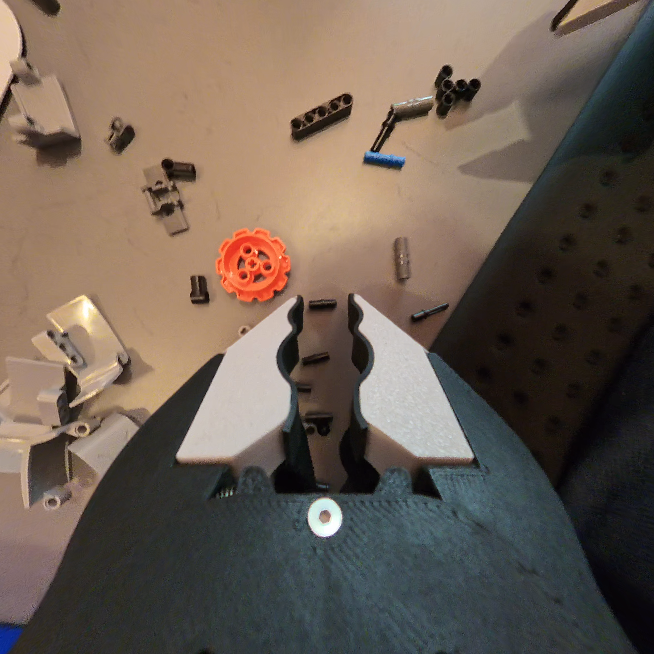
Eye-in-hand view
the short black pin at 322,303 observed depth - 158 mm
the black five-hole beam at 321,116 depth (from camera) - 159 mm
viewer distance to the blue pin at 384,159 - 159 mm
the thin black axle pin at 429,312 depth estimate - 161 mm
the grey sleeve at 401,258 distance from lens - 159 mm
